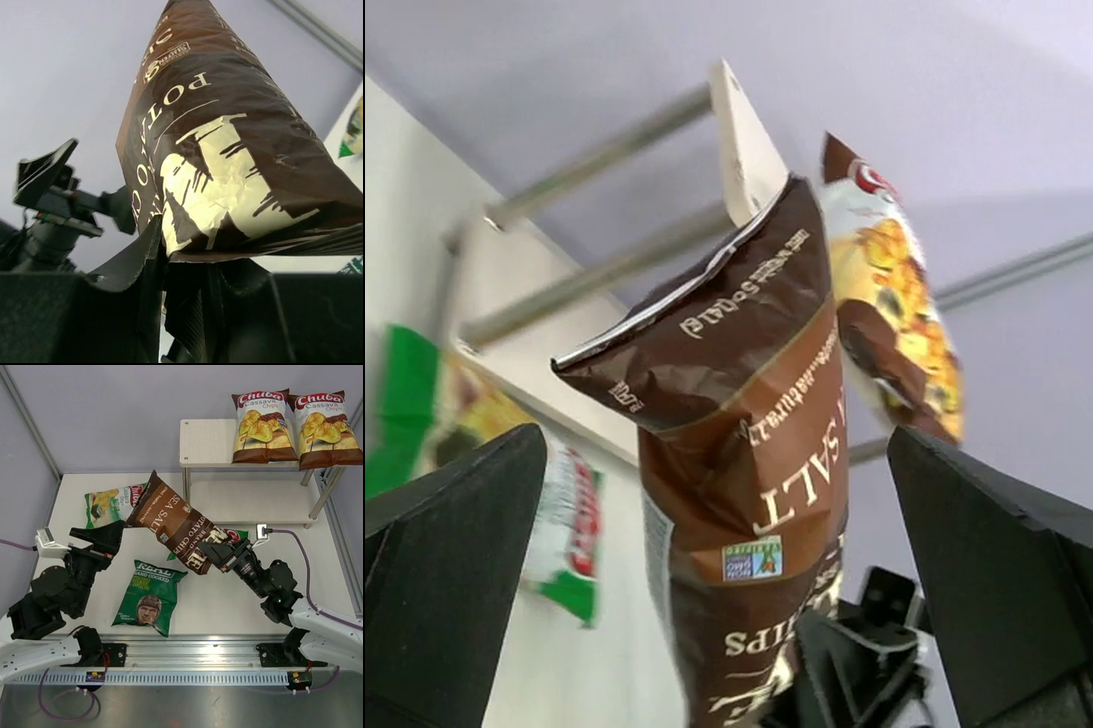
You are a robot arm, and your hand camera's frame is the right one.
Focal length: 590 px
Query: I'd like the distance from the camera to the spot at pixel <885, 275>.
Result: 54.7 centimetres
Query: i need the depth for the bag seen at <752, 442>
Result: 21.2 centimetres
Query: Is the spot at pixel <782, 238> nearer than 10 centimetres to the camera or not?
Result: no
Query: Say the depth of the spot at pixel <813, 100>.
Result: 70.9 centimetres
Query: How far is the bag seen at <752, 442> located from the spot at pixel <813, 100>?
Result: 61.1 centimetres
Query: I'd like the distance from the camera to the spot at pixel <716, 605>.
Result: 24.4 centimetres
